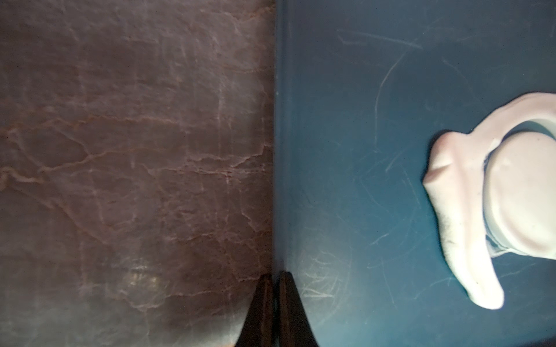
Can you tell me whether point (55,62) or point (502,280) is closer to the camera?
Point (55,62)
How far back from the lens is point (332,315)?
10.4cm
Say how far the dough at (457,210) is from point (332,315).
8.7cm
